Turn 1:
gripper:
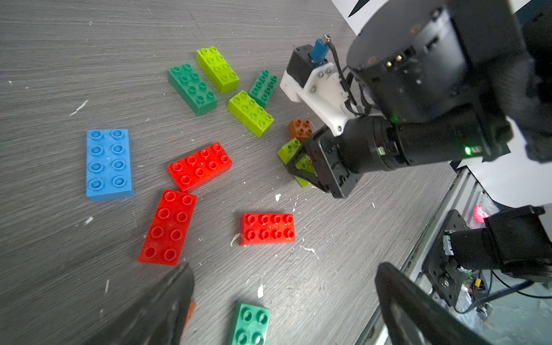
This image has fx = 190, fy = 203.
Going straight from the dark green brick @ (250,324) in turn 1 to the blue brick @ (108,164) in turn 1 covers 19.4 centimeters.
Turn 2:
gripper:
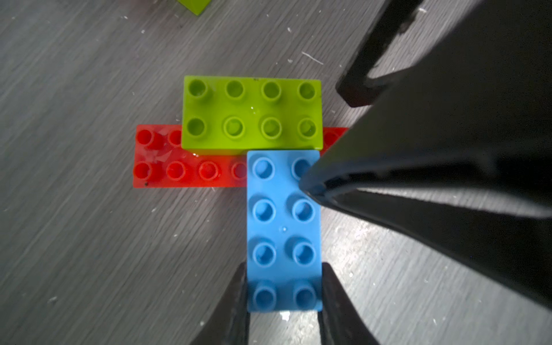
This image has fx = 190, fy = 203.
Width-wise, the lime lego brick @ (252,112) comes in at 3.0 centimeters.
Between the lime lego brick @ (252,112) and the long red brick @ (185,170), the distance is 4.3 centimeters.
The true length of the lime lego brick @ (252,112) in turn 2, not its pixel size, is 6.2 centimeters.
